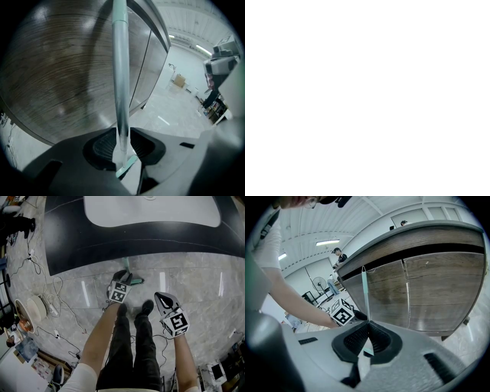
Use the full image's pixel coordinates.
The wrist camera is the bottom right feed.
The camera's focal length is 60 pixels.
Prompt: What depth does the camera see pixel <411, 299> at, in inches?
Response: 8.7 inches.

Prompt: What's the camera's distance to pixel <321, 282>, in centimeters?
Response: 266.3 centimeters.

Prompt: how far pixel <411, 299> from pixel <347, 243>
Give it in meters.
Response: 4.723 meters.

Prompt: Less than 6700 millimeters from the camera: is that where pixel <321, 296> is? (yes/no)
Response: Yes.

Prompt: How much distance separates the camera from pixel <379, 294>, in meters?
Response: 0.298 meters.

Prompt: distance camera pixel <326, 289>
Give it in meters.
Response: 3.450 meters.

